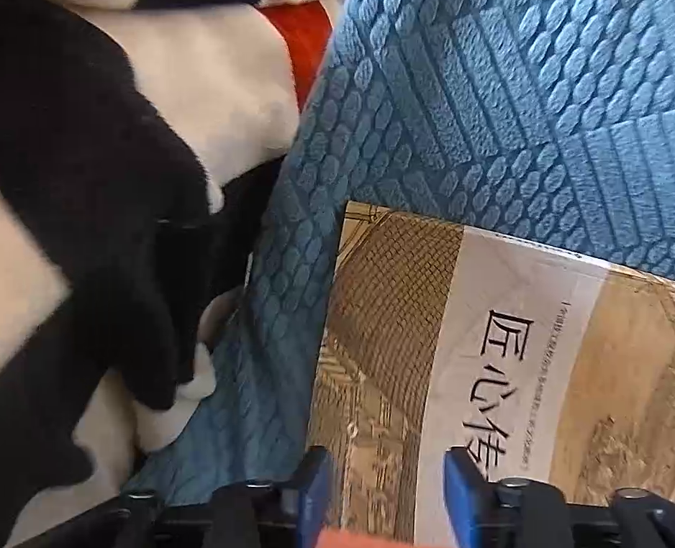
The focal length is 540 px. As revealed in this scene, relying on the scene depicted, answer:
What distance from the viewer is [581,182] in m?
0.236

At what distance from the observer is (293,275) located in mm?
277

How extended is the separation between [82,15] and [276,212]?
145mm

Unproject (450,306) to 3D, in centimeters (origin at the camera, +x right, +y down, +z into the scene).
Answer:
(5.7, 1.6, 26.9)

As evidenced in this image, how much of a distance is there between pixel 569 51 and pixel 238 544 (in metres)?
0.226

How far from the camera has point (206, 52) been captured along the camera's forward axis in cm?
21.2

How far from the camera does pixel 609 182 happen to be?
0.232 m

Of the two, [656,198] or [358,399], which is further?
[358,399]

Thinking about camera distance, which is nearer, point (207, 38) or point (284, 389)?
point (207, 38)

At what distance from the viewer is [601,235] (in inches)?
9.72

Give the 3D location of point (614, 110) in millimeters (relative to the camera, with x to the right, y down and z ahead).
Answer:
(124, -79, 215)

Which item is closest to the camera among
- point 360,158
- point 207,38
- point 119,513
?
point 119,513

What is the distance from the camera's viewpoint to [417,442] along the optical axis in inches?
10.91

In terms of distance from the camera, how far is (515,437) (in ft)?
0.903

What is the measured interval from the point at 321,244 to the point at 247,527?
0.199 metres

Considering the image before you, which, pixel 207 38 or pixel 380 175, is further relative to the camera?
pixel 380 175

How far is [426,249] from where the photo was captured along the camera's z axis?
263mm

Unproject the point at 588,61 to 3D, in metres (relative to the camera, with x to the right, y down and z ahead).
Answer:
(0.108, -0.098, 0.207)

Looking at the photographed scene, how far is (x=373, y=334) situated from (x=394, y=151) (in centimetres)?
9.4

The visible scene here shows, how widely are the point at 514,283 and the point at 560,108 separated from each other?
92 mm

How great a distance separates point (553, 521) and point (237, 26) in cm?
23.4

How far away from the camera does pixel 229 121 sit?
228mm

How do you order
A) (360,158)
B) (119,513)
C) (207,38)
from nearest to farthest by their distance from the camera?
(119,513) → (207,38) → (360,158)
